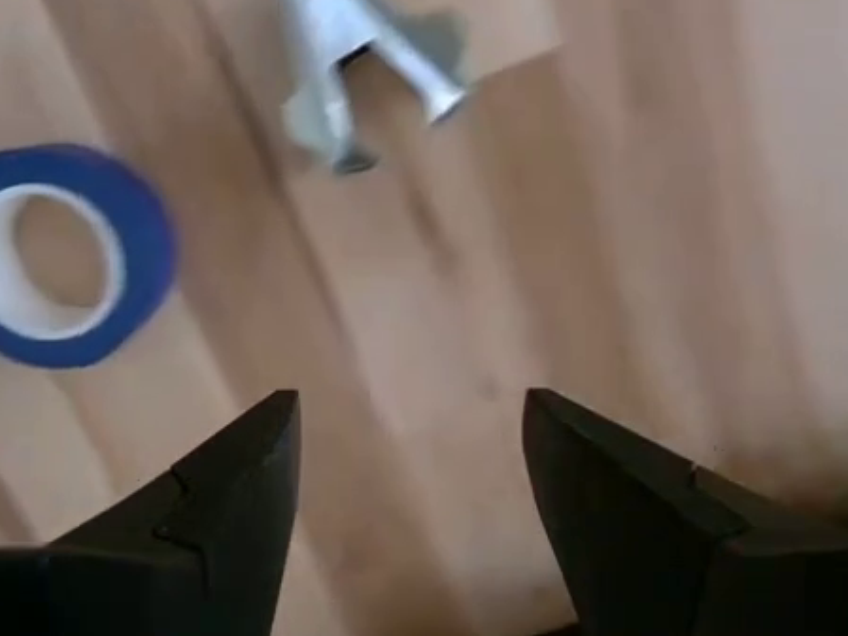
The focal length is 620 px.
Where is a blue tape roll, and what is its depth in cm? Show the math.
Location: (55, 336)
Opposite edges: (52, 146), (52, 367)
Size in the image = 367 - 146 = 221 px
True size: about 6.3 cm
Distance = focal length * true size / size in the image = 620 * 6.3 / 221 = 17.7 cm
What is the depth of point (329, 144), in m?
0.169
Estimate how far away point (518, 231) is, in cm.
19.4
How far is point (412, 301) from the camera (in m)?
0.200
